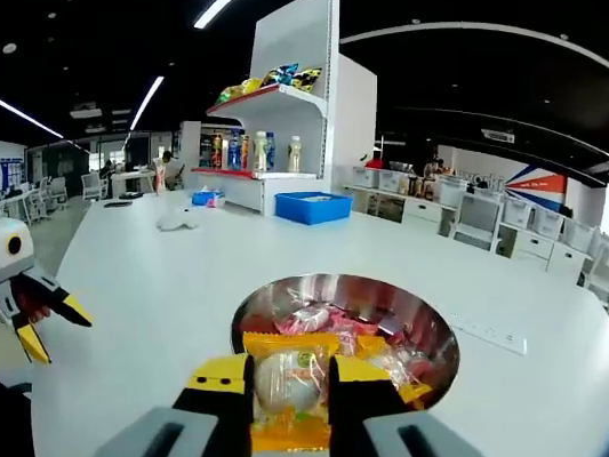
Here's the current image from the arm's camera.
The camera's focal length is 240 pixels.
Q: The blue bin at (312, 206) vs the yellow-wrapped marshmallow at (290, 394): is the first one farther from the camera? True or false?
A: True
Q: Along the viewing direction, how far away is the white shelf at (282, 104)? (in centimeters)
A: 102.8 cm
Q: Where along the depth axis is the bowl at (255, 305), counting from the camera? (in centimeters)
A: 22.5 cm
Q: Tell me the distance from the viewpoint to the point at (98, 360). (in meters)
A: 0.178 m
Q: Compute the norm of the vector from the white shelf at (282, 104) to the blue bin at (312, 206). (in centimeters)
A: 55.3 cm
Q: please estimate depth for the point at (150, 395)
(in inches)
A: 6.4 in
